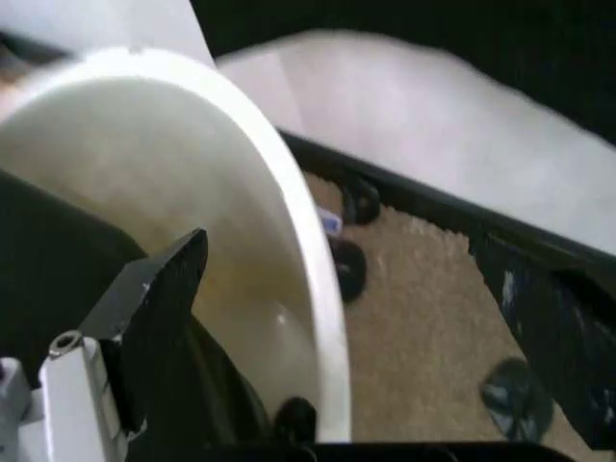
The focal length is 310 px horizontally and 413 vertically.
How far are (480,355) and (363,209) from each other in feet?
0.584

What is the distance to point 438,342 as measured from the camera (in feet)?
1.131

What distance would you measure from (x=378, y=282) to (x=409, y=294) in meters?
0.037

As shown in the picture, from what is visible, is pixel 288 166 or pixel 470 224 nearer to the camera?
pixel 288 166

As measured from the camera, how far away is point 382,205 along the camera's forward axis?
40.3 cm

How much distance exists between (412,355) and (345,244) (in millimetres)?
125

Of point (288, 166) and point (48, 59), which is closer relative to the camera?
point (288, 166)

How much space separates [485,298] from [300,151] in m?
0.248

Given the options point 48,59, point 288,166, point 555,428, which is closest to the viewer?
point 288,166

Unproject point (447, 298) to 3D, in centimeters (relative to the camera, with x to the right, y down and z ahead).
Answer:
(16.4, 5.7, 35.5)

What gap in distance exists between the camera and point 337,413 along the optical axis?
11.1 centimetres

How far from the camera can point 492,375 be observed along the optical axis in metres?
0.325

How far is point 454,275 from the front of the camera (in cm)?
36.0

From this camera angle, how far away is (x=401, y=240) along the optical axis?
0.385m

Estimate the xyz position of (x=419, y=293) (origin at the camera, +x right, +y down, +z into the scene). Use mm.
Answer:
(135, 53, 364)

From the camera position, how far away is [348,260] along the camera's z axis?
15.38 inches

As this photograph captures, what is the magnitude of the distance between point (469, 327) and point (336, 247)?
0.542ft

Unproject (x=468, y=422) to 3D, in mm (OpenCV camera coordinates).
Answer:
(170, 146, 318)

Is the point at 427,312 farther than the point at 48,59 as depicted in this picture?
No

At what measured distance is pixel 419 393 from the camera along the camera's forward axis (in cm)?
33.4

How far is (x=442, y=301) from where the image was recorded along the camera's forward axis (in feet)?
1.167

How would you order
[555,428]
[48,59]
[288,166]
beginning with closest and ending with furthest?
[288,166] → [555,428] → [48,59]

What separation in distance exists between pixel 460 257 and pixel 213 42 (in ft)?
1.021
